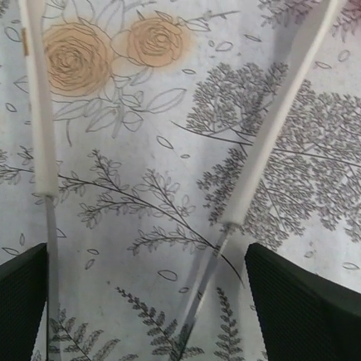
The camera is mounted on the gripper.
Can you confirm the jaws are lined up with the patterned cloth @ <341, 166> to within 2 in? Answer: No
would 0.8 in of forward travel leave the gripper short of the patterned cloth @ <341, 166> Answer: Yes
